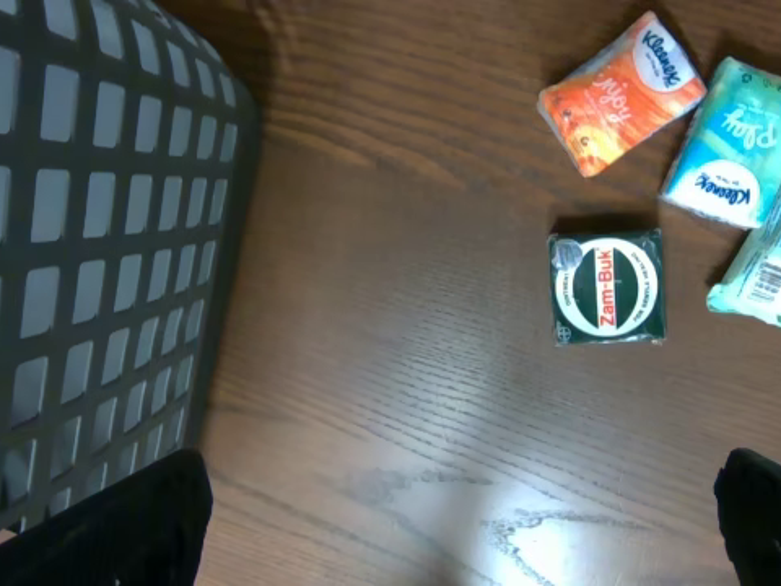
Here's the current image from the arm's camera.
Question: If a scanner moves across this frame left to right, which of the orange Kleenex pack at column 620, row 95 or the teal tissue pack at column 741, row 145 gets scanned earlier?
Answer: the orange Kleenex pack

Question: Which side of the teal tissue pack at column 741, row 145 is the midpoint between the orange Kleenex pack at column 620, row 95 and the teal tissue pack at column 741, row 145, right or left?
Answer: left

